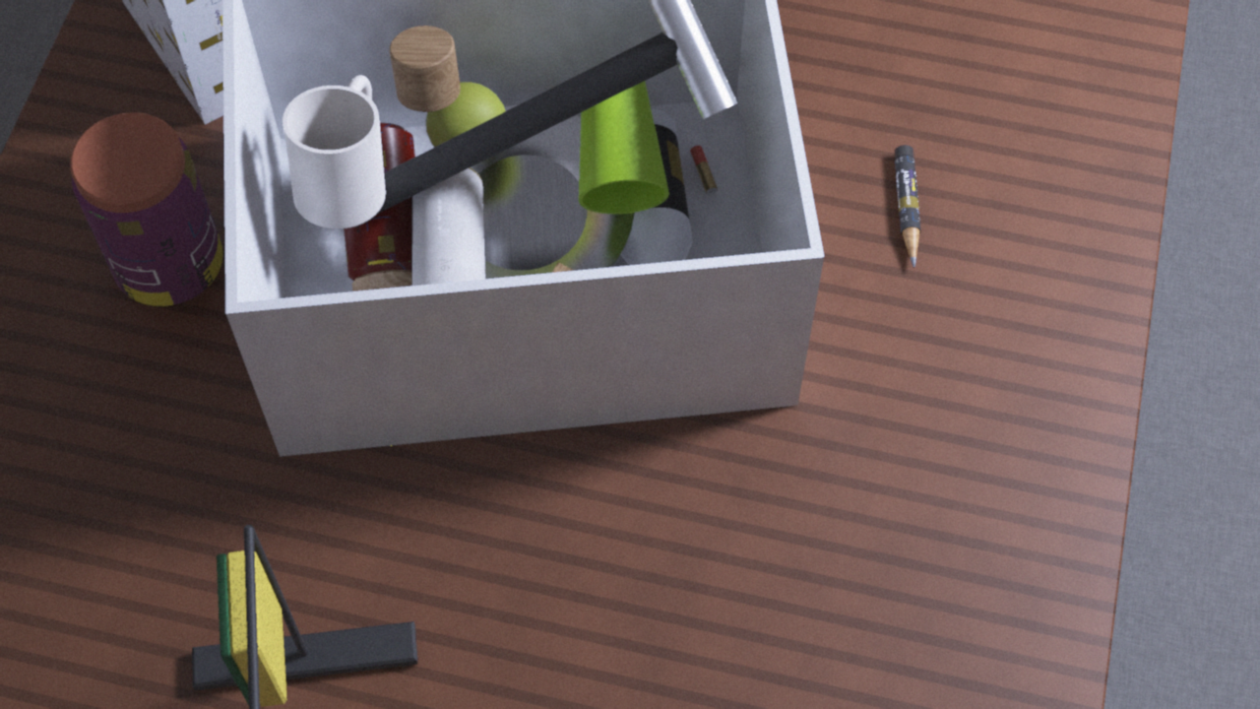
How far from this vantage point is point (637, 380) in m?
1.395

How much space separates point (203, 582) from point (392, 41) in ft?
1.403

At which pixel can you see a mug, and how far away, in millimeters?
[337, 173], 1320 millimeters

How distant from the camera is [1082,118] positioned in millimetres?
1590

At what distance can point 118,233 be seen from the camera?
1402mm

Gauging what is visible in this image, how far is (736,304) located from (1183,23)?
581 mm

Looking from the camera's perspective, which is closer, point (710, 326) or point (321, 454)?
point (710, 326)

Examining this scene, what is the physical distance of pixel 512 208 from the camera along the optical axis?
1.496 meters

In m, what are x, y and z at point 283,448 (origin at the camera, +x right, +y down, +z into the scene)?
(-0.262, 0.071, 1.428)

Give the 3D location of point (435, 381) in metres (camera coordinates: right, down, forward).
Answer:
(-0.140, 0.020, 1.361)

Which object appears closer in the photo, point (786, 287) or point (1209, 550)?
point (786, 287)

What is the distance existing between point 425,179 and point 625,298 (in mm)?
199

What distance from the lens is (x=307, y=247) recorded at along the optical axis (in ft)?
5.002

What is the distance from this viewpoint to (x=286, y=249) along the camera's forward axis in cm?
152.4

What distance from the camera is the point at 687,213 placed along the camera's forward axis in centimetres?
149.5

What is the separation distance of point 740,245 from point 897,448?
0.702 feet

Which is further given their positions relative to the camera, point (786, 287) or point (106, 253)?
point (106, 253)

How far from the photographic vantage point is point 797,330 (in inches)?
53.31

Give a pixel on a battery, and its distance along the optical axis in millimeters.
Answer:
(704, 169), 1549 millimeters
